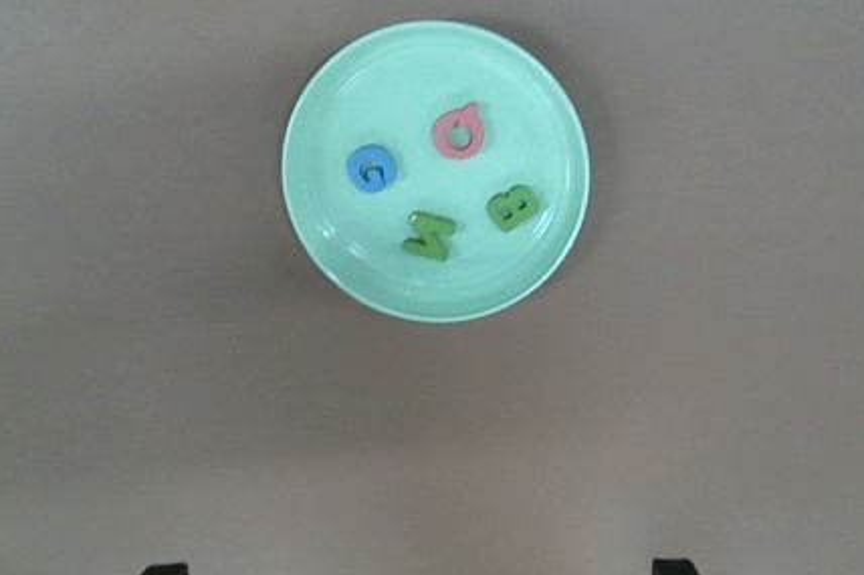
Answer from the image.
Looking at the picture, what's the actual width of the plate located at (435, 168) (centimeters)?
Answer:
19.7 cm
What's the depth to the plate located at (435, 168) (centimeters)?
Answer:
52.2 cm
